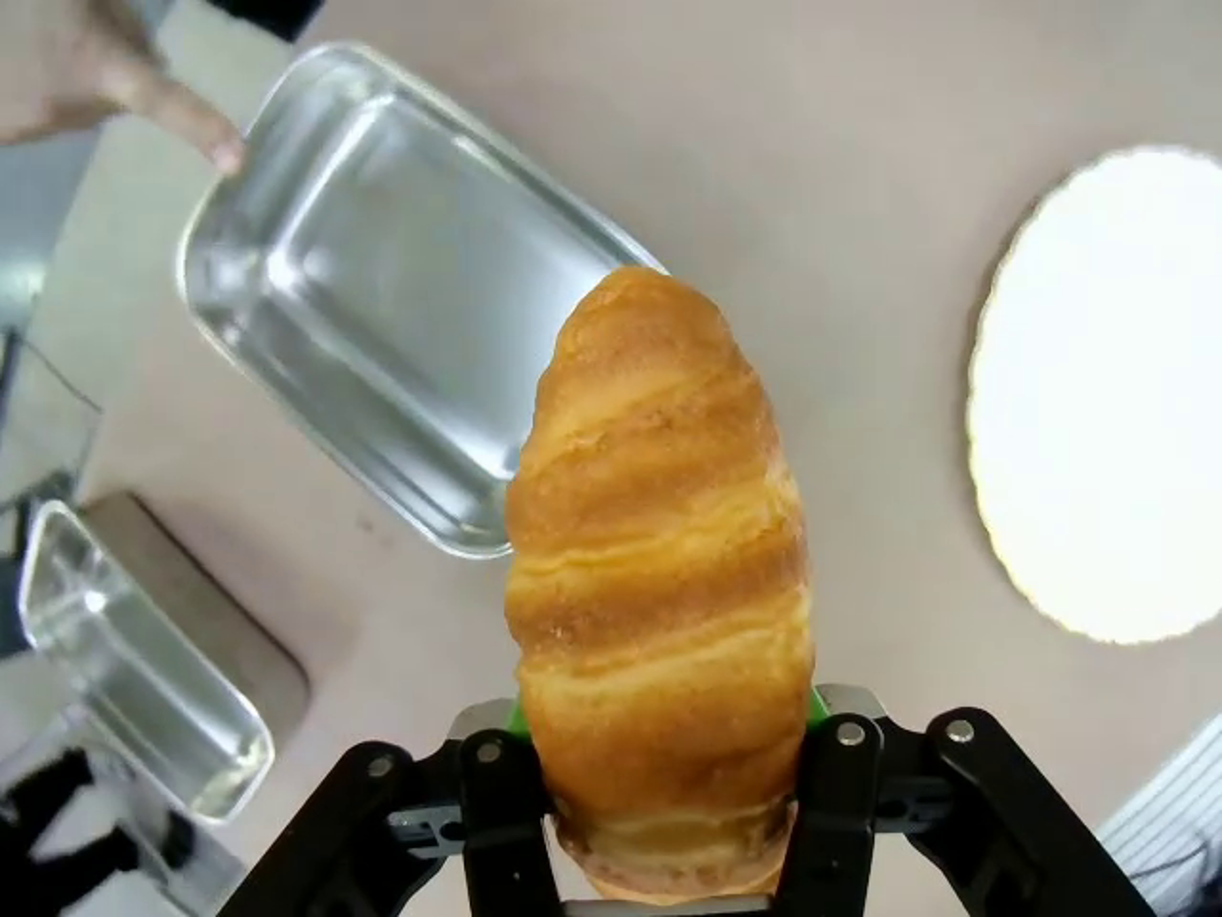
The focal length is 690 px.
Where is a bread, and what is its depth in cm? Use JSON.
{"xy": [659, 591], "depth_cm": 10.0}
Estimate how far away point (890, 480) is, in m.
0.271
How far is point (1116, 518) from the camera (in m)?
0.248
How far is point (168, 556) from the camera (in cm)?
31.5
